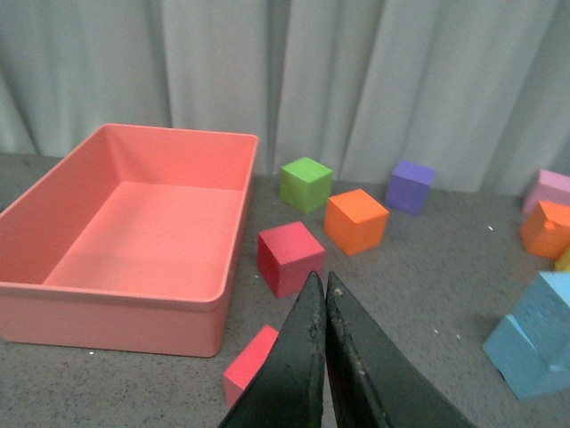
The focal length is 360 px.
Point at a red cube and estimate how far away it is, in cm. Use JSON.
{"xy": [248, 367], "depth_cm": 29.1}
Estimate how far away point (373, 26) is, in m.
0.524
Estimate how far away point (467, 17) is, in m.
0.504
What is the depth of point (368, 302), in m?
0.433
